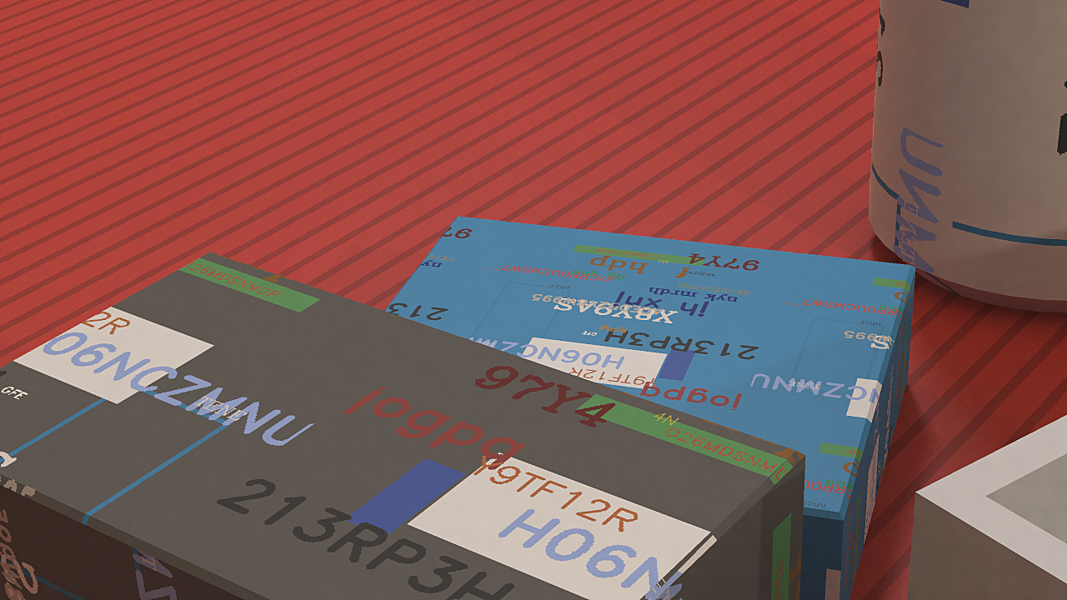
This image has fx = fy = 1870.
Is the camera more than 30 in away from the point at (1045, 254)?
No.
Is the camera more than 7.9 in away from the point at (544, 237)?
Yes.
Is the camera more than 4 in away from the point at (333, 477)?
Yes.
Is the camera more than 10 in away from the point at (431, 240)?
Yes.
Is the camera more than 11 in away from the point at (1049, 567)?
No.
Is the camera more than 50 in away from the point at (107, 54)?
No.
